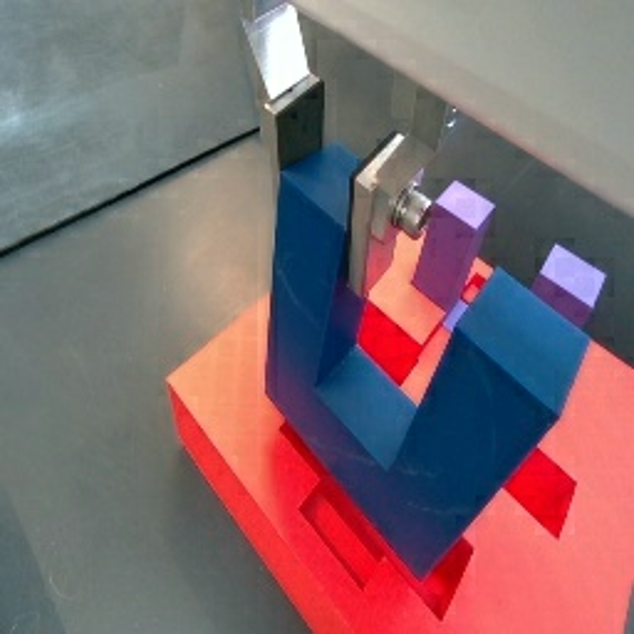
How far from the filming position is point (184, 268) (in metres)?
0.349

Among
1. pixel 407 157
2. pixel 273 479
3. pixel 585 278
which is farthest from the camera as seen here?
pixel 585 278

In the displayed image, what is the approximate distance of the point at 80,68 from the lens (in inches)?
14.89

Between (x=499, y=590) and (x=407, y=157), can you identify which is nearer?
(x=407, y=157)

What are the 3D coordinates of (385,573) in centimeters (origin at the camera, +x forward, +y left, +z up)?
(17.8, -3.5, -8.9)

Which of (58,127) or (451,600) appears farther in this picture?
(58,127)

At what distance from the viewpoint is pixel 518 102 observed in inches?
2.58

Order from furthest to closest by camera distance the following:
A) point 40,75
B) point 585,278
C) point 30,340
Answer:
point 40,75 > point 30,340 > point 585,278

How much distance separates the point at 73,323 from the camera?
0.998 feet

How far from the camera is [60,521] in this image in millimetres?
226

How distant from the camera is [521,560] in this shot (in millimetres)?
187

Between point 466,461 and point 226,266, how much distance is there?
0.277 meters

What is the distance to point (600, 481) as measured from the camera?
0.214 meters

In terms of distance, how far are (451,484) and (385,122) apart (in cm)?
35.1

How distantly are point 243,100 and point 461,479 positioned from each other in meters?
0.456

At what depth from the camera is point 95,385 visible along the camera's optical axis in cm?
27.7

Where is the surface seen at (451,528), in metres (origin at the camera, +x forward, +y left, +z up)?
(0.134, -0.050, -0.056)

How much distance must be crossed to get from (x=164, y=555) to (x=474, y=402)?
0.631 feet

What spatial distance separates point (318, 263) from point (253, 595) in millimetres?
157

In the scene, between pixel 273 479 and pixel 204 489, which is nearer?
pixel 273 479

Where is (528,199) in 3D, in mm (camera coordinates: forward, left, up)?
(346, -197, 79)

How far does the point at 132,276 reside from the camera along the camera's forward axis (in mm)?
338

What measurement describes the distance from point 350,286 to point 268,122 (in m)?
0.051
